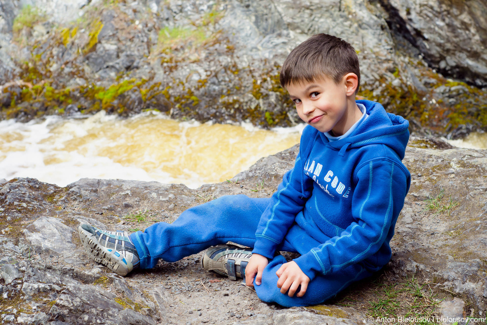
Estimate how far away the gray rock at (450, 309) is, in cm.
209.0
